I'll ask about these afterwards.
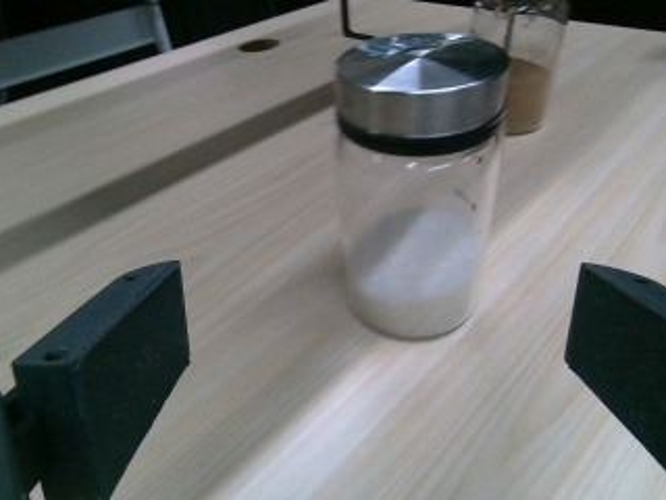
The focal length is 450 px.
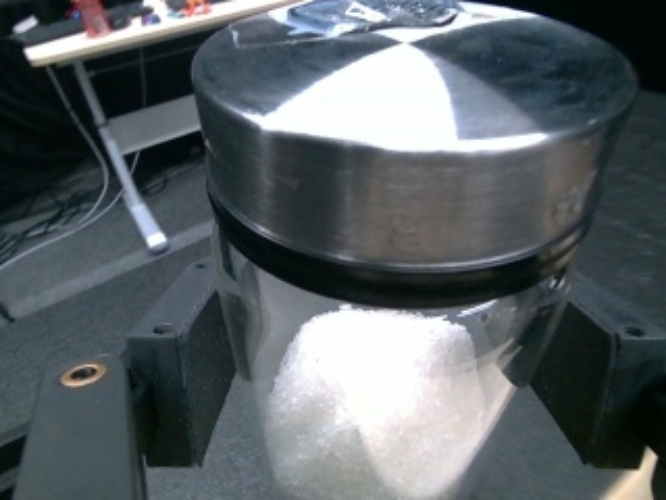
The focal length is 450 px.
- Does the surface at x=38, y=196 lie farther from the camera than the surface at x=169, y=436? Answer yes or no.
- yes
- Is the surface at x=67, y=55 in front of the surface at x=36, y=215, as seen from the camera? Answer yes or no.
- yes
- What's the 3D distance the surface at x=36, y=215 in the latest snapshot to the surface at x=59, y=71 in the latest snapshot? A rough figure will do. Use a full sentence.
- The actual distance between the surface at x=36, y=215 in the latest snapshot and the surface at x=59, y=71 in the latest snapshot is close to 65 cm.
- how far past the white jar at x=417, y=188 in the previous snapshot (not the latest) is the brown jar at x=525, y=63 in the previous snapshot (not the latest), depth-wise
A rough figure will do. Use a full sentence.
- Depth-wise, the brown jar at x=525, y=63 in the previous snapshot (not the latest) exceeds the white jar at x=417, y=188 in the previous snapshot (not the latest) by 17 cm.
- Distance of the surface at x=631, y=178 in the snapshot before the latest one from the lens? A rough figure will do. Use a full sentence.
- The picture puts the surface at x=631, y=178 in the snapshot before the latest one at a depth of 33 cm.
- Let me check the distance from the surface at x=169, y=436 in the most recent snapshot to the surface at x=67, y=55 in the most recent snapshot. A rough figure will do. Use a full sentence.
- The estimated distance from the surface at x=67, y=55 in the most recent snapshot to the surface at x=169, y=436 in the most recent snapshot is 160 cm.
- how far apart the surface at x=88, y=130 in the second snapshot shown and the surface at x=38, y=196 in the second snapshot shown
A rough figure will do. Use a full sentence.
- The surface at x=88, y=130 in the second snapshot shown and the surface at x=38, y=196 in the second snapshot shown are 40 cm apart.
